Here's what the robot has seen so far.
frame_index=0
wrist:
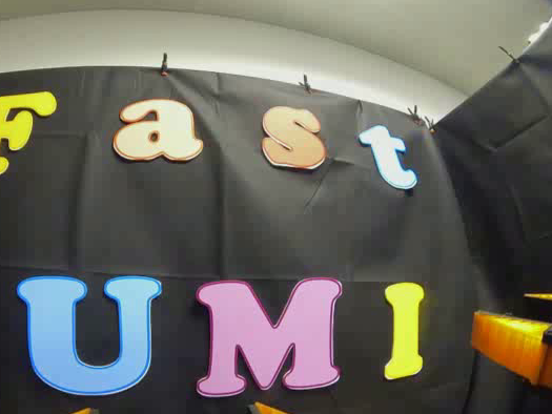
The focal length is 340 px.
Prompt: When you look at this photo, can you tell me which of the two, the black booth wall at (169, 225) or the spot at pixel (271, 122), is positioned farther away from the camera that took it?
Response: That would be the spot at pixel (271, 122).

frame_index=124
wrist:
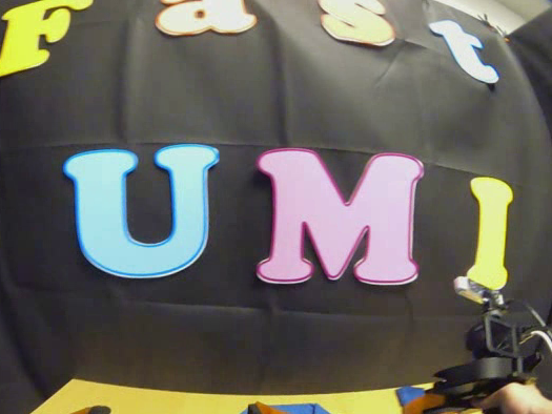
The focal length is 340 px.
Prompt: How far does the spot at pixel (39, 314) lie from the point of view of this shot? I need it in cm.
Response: Roughly 62.6 cm from the viewpoint.

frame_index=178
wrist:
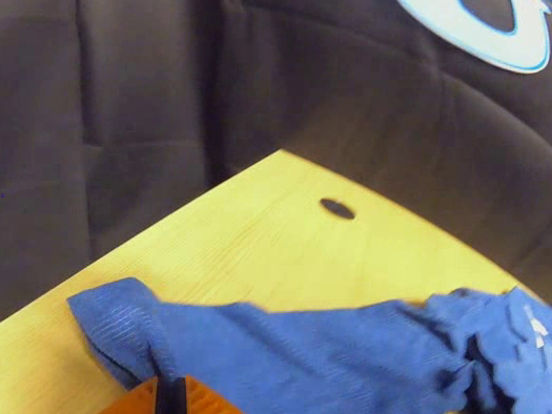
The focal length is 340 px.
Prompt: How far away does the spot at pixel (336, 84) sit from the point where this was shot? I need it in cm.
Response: That's 50.4 cm.

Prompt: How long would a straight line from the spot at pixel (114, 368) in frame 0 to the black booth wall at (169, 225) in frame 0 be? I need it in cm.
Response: They're about 39.5 cm apart.

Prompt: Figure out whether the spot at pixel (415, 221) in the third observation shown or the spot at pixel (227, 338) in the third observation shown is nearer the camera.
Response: Looks like the spot at pixel (227, 338) in the third observation shown.

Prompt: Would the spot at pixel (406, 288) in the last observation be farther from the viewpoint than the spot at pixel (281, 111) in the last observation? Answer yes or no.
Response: No.

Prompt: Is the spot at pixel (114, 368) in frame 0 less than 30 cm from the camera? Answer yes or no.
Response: No.

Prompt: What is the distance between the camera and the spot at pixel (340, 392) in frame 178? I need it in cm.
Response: I'd estimate 17.8 cm.

